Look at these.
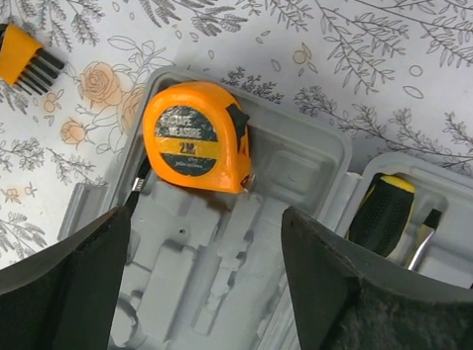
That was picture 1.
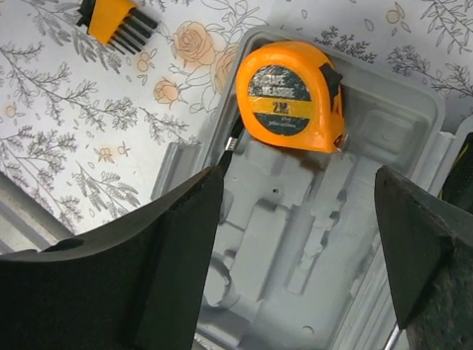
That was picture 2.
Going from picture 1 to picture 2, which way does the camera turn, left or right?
left
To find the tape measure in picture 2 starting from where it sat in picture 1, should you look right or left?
right
